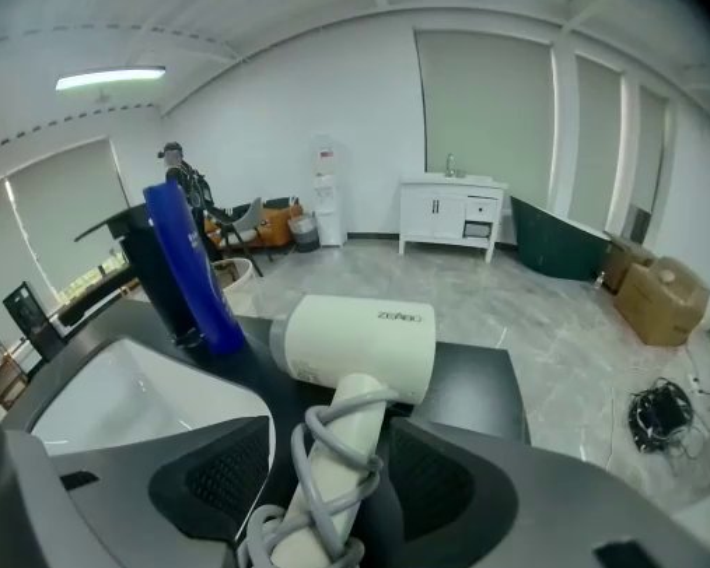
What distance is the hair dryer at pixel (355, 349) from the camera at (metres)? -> 0.13
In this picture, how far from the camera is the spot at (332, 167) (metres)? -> 2.19
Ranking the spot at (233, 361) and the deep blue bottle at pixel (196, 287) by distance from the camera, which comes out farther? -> spot at (233, 361)
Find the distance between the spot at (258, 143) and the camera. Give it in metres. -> 2.36
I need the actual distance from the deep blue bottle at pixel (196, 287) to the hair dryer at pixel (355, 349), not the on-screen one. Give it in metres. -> 0.15
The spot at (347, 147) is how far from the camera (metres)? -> 2.25
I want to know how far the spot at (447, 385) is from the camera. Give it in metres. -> 0.16
